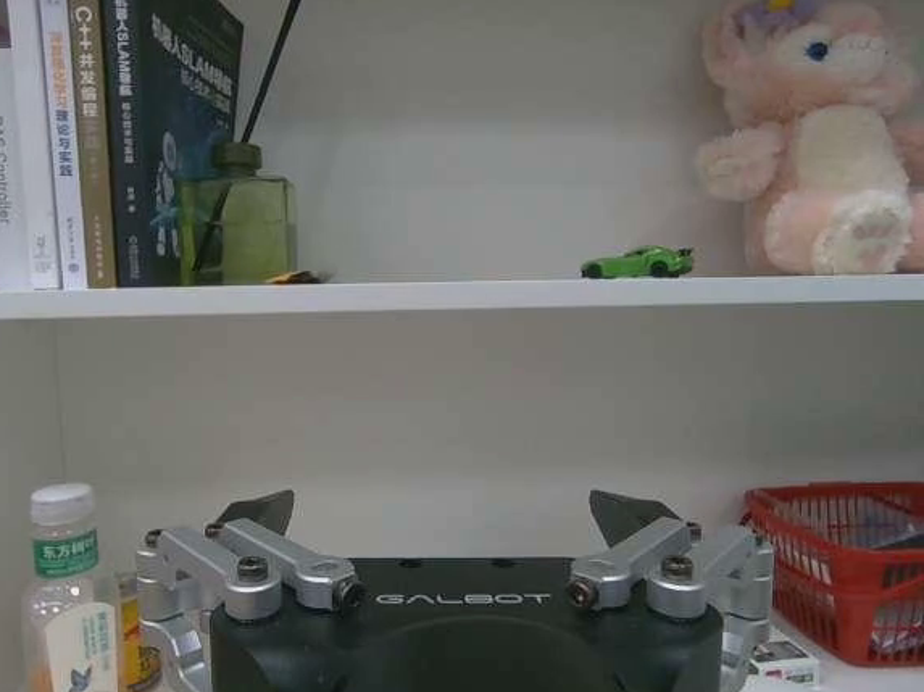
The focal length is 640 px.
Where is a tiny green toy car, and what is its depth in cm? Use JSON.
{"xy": [650, 260], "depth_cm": 46.7}
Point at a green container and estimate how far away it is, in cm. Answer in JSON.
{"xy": [237, 220], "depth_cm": 51.9}
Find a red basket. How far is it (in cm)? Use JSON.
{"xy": [850, 594], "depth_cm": 54.9}
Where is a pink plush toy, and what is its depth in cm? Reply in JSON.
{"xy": [815, 81], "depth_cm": 55.1}
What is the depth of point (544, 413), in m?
0.683
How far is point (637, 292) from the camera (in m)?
0.430
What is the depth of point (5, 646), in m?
0.541
